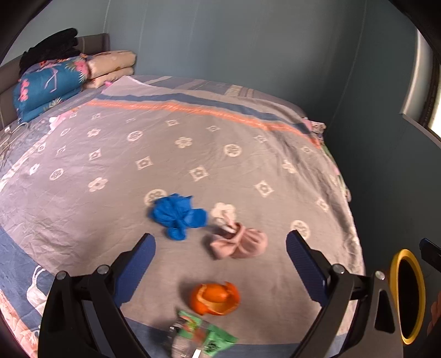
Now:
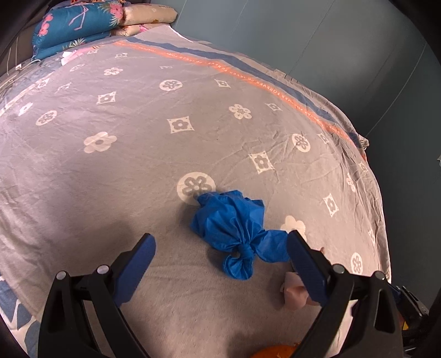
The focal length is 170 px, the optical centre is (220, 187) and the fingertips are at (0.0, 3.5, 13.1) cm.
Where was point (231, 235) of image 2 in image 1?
[169, 215]
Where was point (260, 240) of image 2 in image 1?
[186, 216]
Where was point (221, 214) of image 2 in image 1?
[162, 206]
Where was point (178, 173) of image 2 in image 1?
[144, 192]
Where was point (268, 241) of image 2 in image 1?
[191, 216]
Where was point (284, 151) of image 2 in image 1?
[216, 161]
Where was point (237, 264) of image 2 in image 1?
[175, 231]
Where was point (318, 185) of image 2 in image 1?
[249, 177]
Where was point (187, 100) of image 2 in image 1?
[146, 145]
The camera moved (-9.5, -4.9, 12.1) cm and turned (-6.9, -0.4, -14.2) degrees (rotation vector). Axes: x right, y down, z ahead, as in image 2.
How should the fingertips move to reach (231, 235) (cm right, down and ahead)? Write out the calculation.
Same point in image 1: (169, 215)
Lens distortion: too large to triangulate
Depth by eye ≈ 14.3 cm
Right of the camera ≈ 1.0 cm
Down from the camera ≈ 4.2 cm
Offset = (right, down, depth) − fingertips = (1.0, 4.2, 14.3) − (0.0, 3.5, 13.1) = (1.0, 0.7, 1.2) cm
Between the fingers? maybe
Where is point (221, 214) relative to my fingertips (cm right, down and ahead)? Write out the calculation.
Same point in image 1: (162, 206)
Lens distortion: too large to triangulate
Depth by eye ≈ 14.9 cm
Right of the camera = (x − centre x) × depth / focal length = (221 − 220) × 14.9 / 170 = 0.1 cm
Down from the camera = (y − centre y) × depth / focal length = (214 − 187) × 14.9 / 170 = 2.4 cm
Offset = (right, down, depth) − fingertips = (0.1, 2.4, 14.9) − (0.0, 3.5, 13.1) = (0.1, -1.1, 1.8) cm
Between the fingers? no
